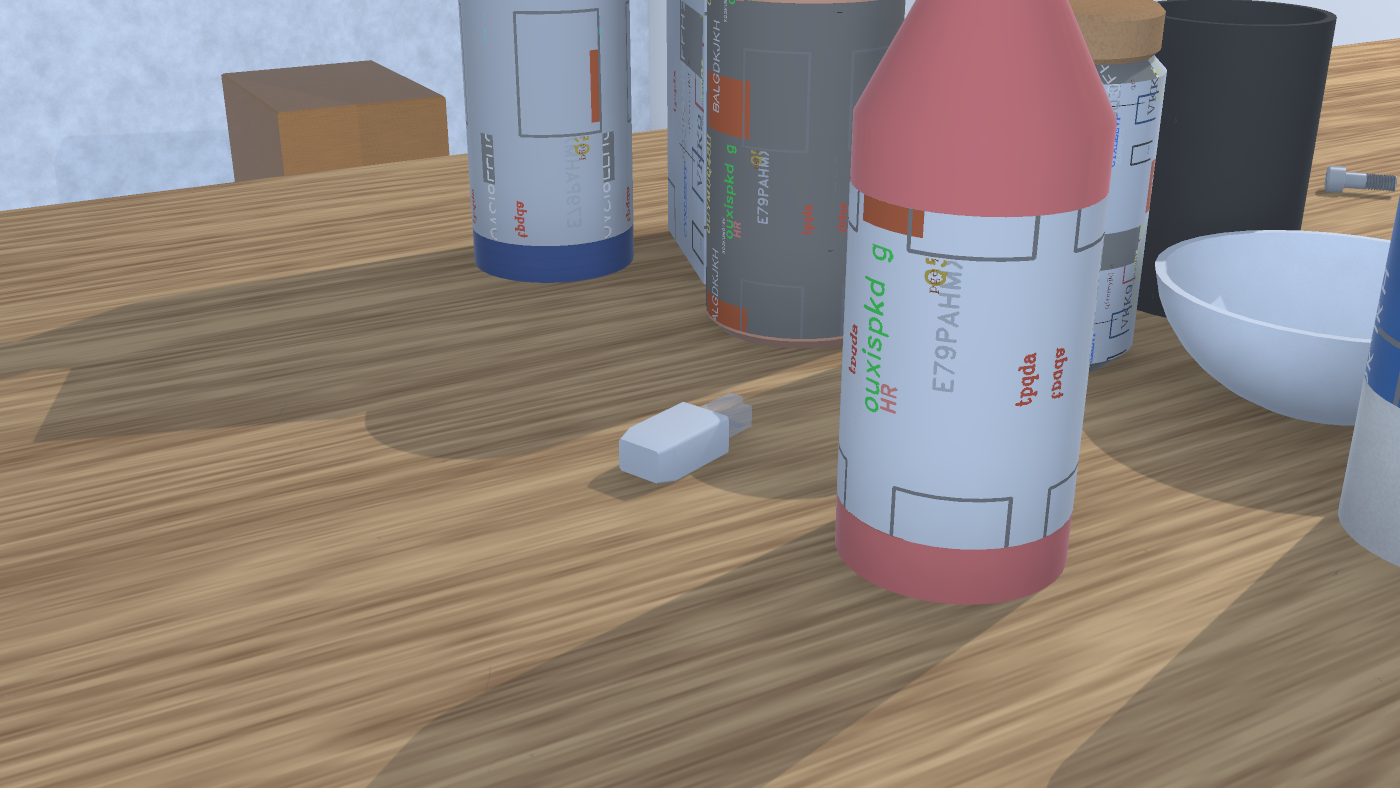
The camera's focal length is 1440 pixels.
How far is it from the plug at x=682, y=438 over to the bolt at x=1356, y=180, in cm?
About 43.8 cm.
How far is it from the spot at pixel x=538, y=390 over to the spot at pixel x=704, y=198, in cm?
About 12.3 cm.
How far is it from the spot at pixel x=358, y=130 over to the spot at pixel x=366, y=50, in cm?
About 145.6 cm.
